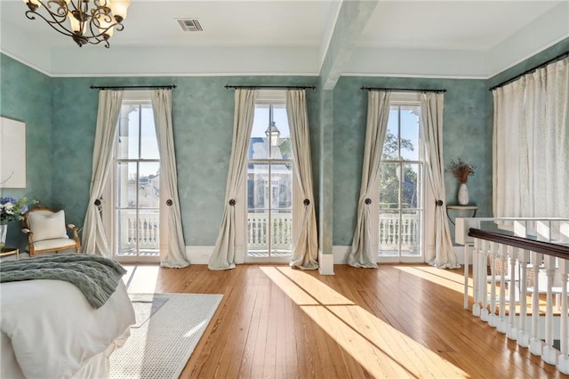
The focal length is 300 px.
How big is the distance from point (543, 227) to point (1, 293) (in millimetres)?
4998

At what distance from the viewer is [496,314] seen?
3.01 metres

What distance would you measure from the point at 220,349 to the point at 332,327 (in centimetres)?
100

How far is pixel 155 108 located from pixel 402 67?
160 inches

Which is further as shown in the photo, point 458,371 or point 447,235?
point 447,235

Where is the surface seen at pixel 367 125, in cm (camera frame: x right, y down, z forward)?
(134, -102, 475)

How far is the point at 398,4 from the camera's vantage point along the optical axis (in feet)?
12.0

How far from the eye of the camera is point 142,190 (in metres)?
4.90

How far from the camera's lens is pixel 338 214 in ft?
15.9

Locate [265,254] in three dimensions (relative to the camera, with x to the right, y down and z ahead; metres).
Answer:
(-0.32, 1.08, 4.90)

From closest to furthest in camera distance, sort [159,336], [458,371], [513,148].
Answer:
[458,371]
[159,336]
[513,148]

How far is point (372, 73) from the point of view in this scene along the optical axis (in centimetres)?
481

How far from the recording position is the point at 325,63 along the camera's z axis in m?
4.08

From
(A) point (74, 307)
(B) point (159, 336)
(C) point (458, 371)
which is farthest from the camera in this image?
(B) point (159, 336)

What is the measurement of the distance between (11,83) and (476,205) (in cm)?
728

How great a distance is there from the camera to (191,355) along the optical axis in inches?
86.7

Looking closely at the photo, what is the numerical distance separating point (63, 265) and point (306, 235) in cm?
342

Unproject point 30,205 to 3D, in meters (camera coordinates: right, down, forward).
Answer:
(-3.82, 0.23, 4.44)

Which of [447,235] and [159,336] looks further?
[447,235]

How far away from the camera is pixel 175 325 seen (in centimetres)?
267

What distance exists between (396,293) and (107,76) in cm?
542

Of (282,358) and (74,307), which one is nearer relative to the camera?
(74,307)

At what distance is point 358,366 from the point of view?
2088 millimetres
